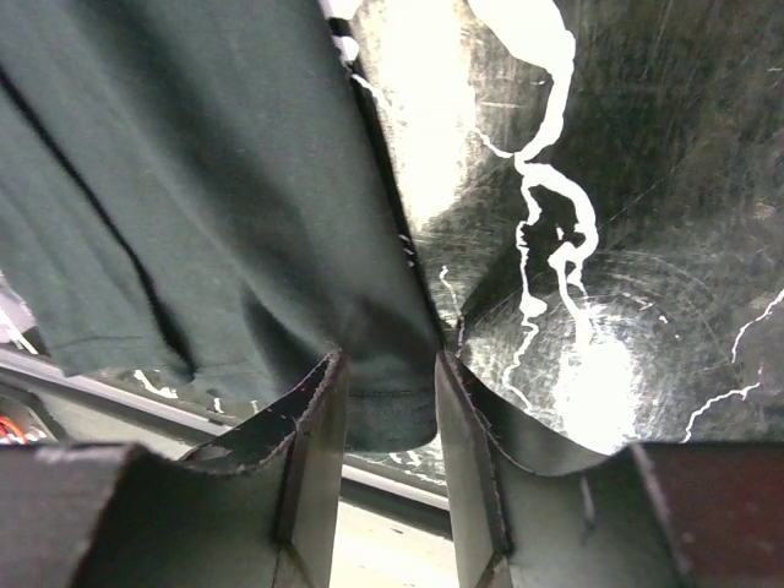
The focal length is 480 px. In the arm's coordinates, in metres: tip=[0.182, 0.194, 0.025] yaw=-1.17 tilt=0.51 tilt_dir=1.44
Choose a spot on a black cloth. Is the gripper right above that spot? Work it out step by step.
Black cloth: at (200, 232)
Where the gripper would land: (406, 339)
Error right in the picture ≈ -0.081 m
Error up in the picture ≈ 0.022 m
Picture right, in the arm's axes = (cos(yaw), sin(yaw)) = (cos(-1.17), sin(-1.17)) = (0.390, -0.921)
Picture up, in the arm's axes = (-sin(yaw), cos(yaw)) = (0.921, 0.390)
Move = error right × picture right + error up × picture up = -0.081 × (0.390, -0.921) + 0.022 × (0.921, 0.390) = (-0.011, 0.083) m
Goal = tip + move = (0.182, 0.194) + (-0.011, 0.083) = (0.171, 0.277) m
Length of the move = √((-0.011)² + 0.083²) = 0.084 m
Lined up (within 0.02 m)? 0.084 ≥ 0.02, so no
